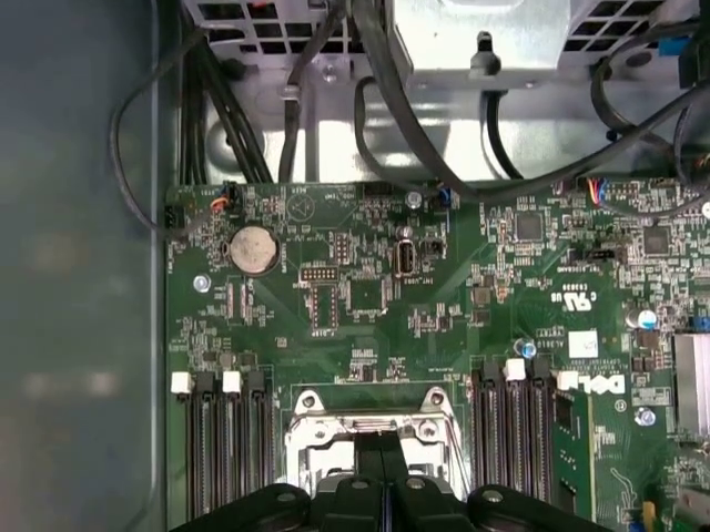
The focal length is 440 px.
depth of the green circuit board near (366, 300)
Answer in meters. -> Roughly 0.194 meters.
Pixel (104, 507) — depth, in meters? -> Roughly 0.148 meters.
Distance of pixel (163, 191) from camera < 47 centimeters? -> Yes.
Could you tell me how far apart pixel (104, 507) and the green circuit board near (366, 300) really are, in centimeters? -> Roughly 12.2 centimeters.
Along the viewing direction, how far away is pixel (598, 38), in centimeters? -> Roughly 19.6 centimeters.
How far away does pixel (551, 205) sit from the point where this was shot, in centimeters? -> Roughly 19.8 centimeters.
